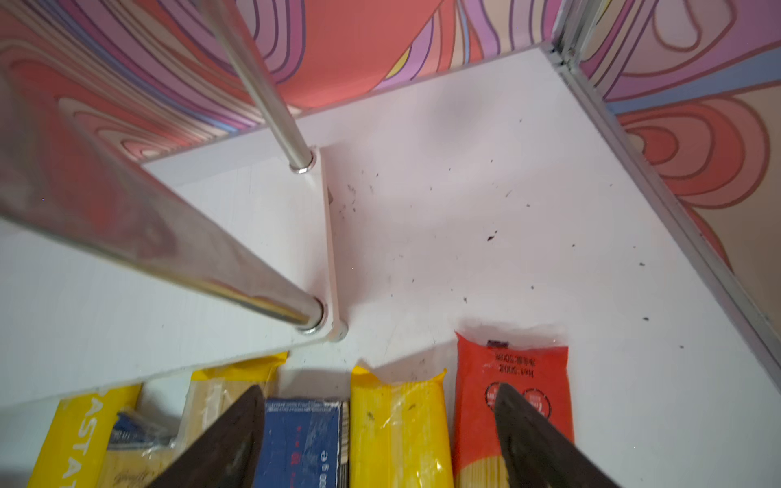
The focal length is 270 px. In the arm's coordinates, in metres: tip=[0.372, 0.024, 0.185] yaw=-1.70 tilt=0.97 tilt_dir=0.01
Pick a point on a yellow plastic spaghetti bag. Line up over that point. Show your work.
Yellow plastic spaghetti bag: pixel (397, 426)
Spot straight below the gripper: (408, 397)
Error right in the picture ≈ -0.011 m
Error up in the picture ≈ -0.019 m
Picture right, in the arm's axes = (cos(yaw), sin(yaw)) = (cos(-1.70), sin(-1.70)) = (-0.129, -0.992)
Picture up, in the arm's axes = (-sin(yaw), cos(yaw)) = (0.992, -0.129)
Move = error right × picture right + error up × picture up = -0.011 × (-0.129, -0.992) + (-0.019) × (0.992, -0.129) = (-0.017, 0.013) m
Target = tip + move = (0.372, 0.024) + (-0.017, 0.013) = (0.355, 0.037) m
Distance to move = √((-0.017)² + 0.013²) = 0.021 m
Lined up before the move (within 0.02 m)? 0.021 ≥ 0.02, so no
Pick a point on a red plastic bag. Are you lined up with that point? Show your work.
Red plastic bag: pixel (507, 367)
Spot straight below the gripper: (408, 397)
Error right in the picture ≈ 0.078 m
Error up in the picture ≈ 0.019 m
Picture right, in the arm's axes = (cos(yaw), sin(yaw)) = (cos(-1.70), sin(-1.70)) = (-0.129, -0.992)
Picture up, in the arm's axes = (-sin(yaw), cos(yaw)) = (0.992, -0.129)
Move = error right × picture right + error up × picture up = 0.078 × (-0.129, -0.992) + 0.019 × (0.992, -0.129) = (0.009, -0.080) m
Target = tip + move = (0.372, 0.024) + (0.009, -0.080) = (0.381, -0.056) m
Distance to move = √(0.009² + (-0.080)²) = 0.081 m
Lined up (within 0.02 m)? 0.081 ≥ 0.02, so no
